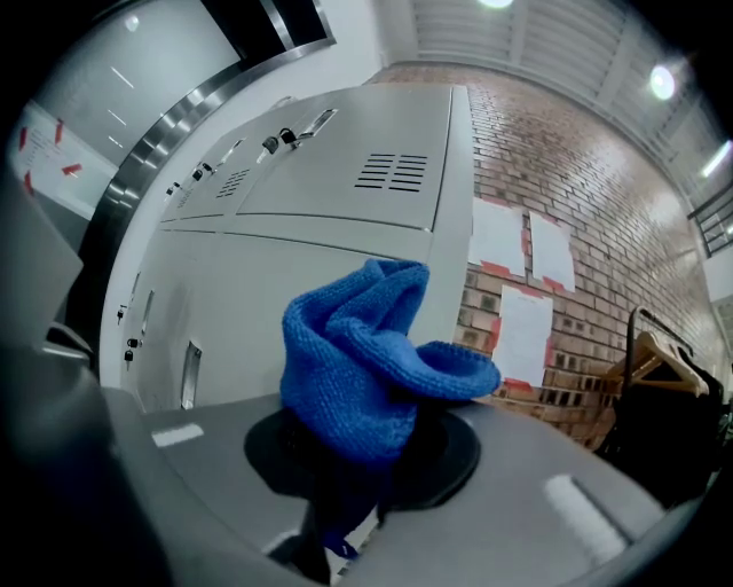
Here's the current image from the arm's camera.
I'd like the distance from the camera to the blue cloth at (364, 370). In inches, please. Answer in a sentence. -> From where the picture was taken, the blue cloth at (364, 370) is about 2.4 inches away.
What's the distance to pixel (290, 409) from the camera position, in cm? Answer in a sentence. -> The camera sees pixel (290, 409) at a depth of 6.0 centimetres.
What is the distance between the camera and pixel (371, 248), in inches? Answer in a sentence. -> From where the picture was taken, pixel (371, 248) is about 5.6 inches away.
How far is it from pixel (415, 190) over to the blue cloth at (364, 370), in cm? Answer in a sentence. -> Pixel (415, 190) and the blue cloth at (364, 370) sit about 16.3 centimetres from each other.
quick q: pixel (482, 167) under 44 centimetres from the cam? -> No
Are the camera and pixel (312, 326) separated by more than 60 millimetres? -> Yes
